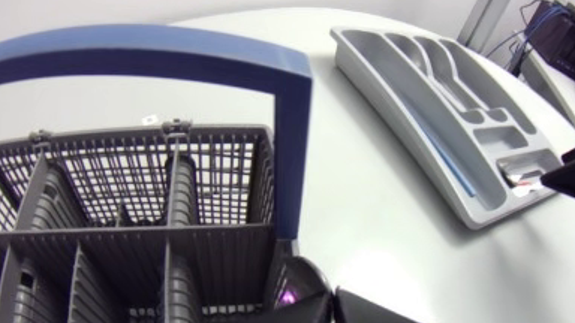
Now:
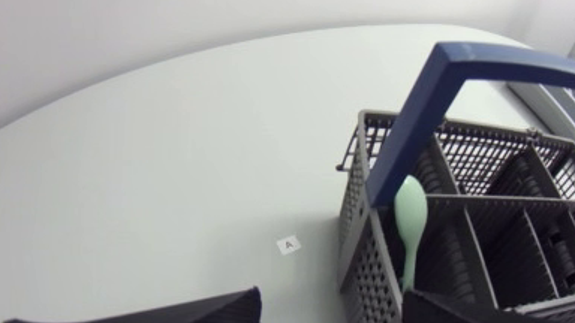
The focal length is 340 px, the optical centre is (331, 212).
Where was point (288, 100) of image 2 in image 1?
[55, 118]
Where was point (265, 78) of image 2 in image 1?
[50, 96]
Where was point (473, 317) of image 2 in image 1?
on the gripper
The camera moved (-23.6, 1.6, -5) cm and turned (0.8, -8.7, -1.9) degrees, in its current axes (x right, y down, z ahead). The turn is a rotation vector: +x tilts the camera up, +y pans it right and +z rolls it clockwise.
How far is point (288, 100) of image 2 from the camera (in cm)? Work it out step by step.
In image 1: (55, 118)
Lens distortion: too large to triangulate
Estimated depth ≈ 40.7 cm
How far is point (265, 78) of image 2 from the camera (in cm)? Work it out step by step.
In image 1: (50, 96)
Lens distortion: too large to triangulate
Estimated depth ≈ 43.2 cm
